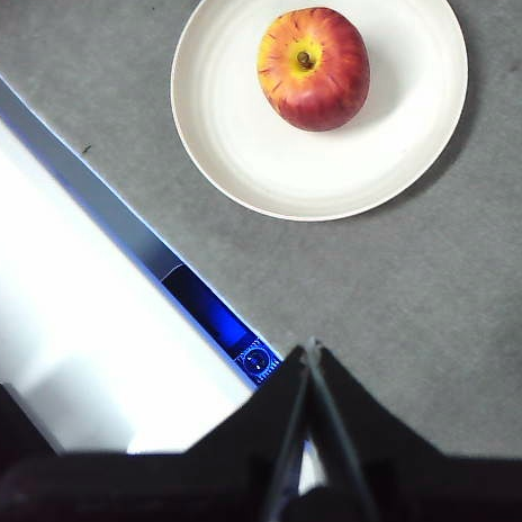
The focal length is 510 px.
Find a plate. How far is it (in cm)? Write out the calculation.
Position in the image: (286, 172)
Opposite edges: (172, 105), (462, 105)
Apparent size = 462 - 172 = 290 px
Real size: about 19.9 cm
Distance from the camera = focal length * real size / apparent size = 510 * 19.9 / 290 = 35.0 cm
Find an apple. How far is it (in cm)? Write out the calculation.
Position in the image: (313, 63)
Opposite edges: (259, 77), (368, 61)
Apparent size = sqrt((368 - 259)^2 + (77 - 61)^2) = 110 px
Real size: about 6.8 cm
Distance from the camera = focal length * real size / apparent size = 510 * 6.8 / 110 = 31.5 cm
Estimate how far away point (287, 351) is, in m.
0.343
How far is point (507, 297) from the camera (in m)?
0.331
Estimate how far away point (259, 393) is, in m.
0.100
